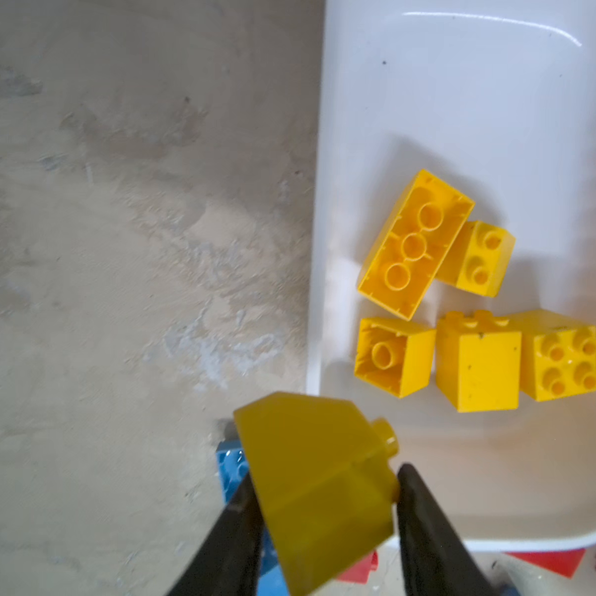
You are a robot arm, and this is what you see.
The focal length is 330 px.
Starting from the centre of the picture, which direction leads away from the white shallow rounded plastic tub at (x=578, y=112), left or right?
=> left
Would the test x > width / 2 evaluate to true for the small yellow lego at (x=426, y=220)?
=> yes
